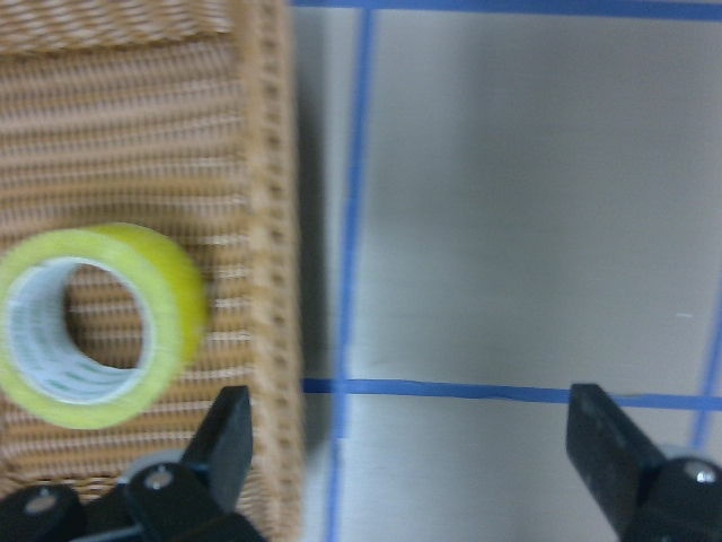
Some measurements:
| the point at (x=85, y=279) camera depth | 30.3 centimeters. |
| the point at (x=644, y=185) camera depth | 32.2 centimeters. |
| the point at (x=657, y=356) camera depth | 33.9 centimeters. |
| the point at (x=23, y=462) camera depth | 32.4 centimeters. |
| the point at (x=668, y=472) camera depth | 10.2 centimeters. |
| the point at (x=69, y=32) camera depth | 27.4 centimeters. |
